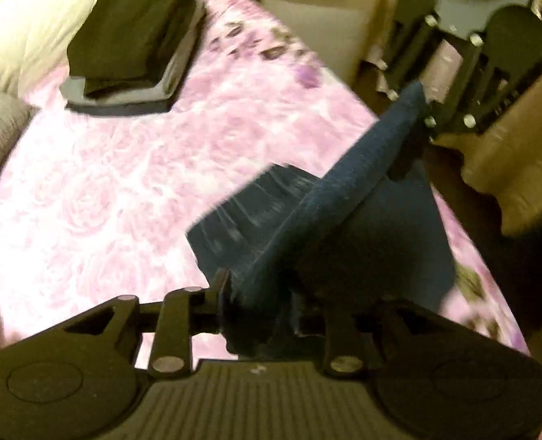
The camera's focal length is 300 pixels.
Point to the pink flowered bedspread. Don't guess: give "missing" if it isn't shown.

(123,173)

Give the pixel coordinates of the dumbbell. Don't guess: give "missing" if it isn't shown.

missing

